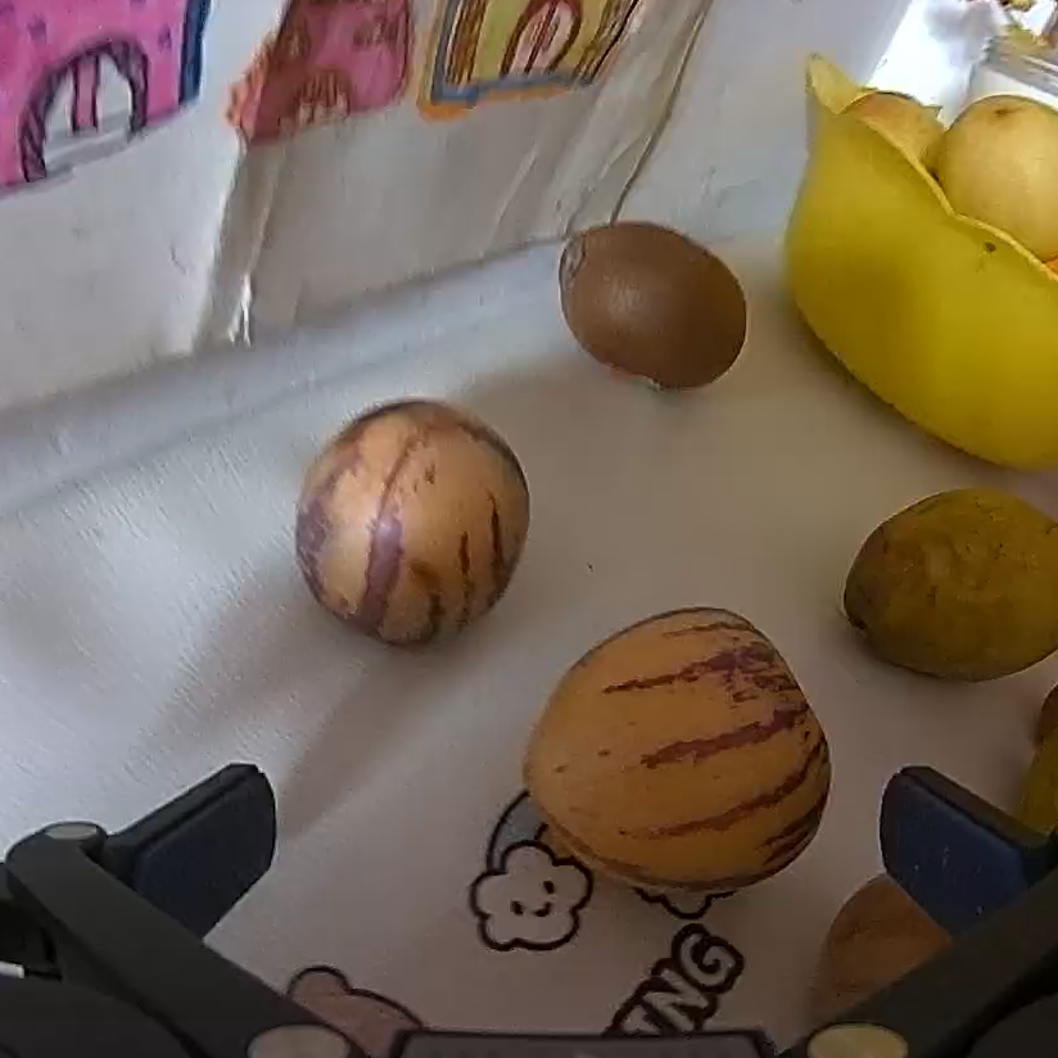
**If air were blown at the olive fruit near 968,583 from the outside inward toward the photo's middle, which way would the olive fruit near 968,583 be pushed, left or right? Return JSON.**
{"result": "left"}

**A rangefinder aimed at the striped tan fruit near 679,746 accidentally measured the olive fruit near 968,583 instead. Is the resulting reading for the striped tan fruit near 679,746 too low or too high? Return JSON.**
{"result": "too high"}

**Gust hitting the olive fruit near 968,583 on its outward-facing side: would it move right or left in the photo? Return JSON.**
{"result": "left"}

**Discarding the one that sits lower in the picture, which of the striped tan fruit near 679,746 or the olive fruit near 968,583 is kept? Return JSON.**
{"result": "the olive fruit"}

